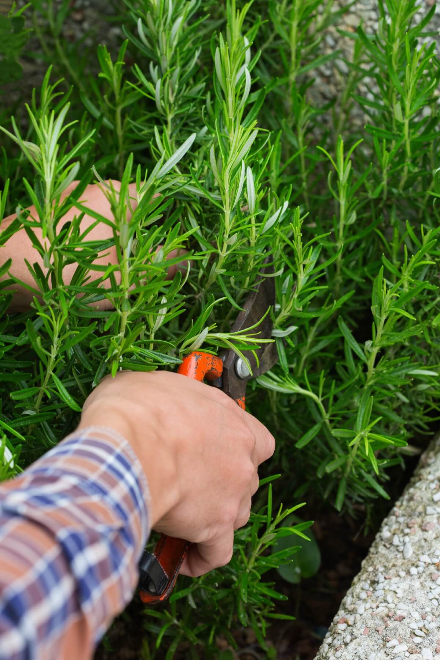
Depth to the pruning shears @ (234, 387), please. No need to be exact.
That's 50 centimeters.
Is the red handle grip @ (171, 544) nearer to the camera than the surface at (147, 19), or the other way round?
The red handle grip @ (171, 544) is in front.
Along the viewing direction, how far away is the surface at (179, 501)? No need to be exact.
Its depth is about 42 centimeters.
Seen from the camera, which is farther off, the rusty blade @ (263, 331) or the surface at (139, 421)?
I'd go with the rusty blade @ (263, 331).
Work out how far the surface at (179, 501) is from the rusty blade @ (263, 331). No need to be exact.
That's roughly 14 centimeters.
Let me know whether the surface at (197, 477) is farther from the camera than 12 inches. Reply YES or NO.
YES
